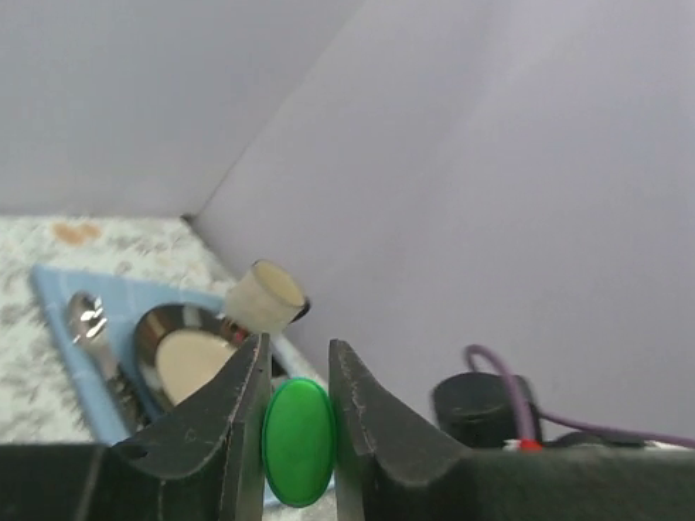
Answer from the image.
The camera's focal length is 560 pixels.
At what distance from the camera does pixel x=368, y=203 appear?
83.1 cm or so.
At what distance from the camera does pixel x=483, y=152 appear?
77.3 cm or so.
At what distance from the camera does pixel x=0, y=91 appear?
48.6 cm or so.
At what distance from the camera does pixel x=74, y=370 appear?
48.2 cm or so.
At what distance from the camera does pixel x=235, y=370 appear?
11.2 cm or so.
